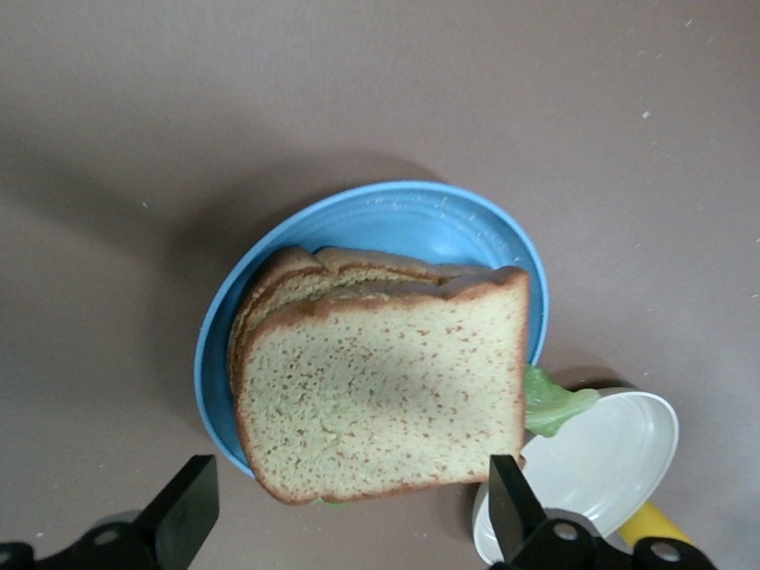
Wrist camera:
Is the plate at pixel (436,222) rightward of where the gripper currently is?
yes
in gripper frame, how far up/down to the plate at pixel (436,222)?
0.090 metres up
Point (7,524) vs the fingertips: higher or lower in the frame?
lower
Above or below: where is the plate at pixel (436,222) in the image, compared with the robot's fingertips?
above
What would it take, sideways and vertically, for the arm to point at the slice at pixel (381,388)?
0.009 metres right and 0.017 metres up
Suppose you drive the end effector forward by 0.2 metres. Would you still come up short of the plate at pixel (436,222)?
no
